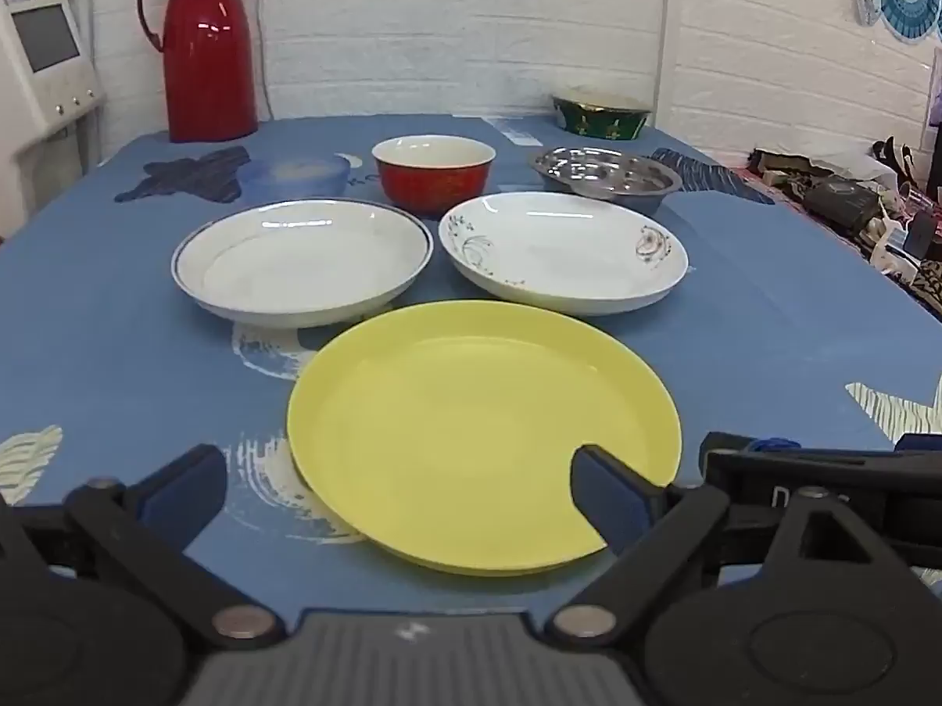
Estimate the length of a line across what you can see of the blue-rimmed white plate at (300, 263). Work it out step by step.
Real size ≈ 16.9 cm
Edge pixels: (174, 278), (432, 249)
Size in pixels = √((432 - 174)² + (278 - 249)²) = 260 px
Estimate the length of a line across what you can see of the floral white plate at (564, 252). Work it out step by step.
Real size ≈ 17.6 cm
Edge pixels: (438, 224), (681, 279)
Size in pixels = √((681 - 438)² + (279 - 224)²) = 249 px
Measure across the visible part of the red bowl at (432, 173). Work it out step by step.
Real size ≈ 9.4 cm
Edge pixels: (375, 163), (485, 185)
Size in pixels = √((485 - 375)² + (185 - 163)²) = 112 px
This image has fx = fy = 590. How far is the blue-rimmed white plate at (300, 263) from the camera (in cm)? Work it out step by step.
Depth = focal length · real size / size in pixels = 590 · 16.9 / 260 = 38.4 cm
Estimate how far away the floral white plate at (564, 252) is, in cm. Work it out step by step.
Depth = focal length · real size / size in pixels = 590 · 17.6 / 249 = 41.7 cm
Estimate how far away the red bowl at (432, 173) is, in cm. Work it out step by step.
Depth = focal length · real size / size in pixels = 590 · 9.4 / 112 = 49.5 cm
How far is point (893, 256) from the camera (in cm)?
62.3
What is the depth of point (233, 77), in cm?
75.3
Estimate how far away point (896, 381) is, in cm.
30.1
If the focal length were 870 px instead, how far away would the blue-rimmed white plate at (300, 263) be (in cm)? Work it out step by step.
Depth = focal length · real size / size in pixels = 870 · 16.9 / 260 = 56.5 cm
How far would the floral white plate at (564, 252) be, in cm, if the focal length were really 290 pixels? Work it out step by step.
Depth = focal length · real size / size in pixels = 290 · 17.6 / 249 = 20.5 cm
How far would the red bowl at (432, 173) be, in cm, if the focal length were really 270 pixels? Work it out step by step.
Depth = focal length · real size / size in pixels = 270 · 9.4 / 112 = 22.7 cm
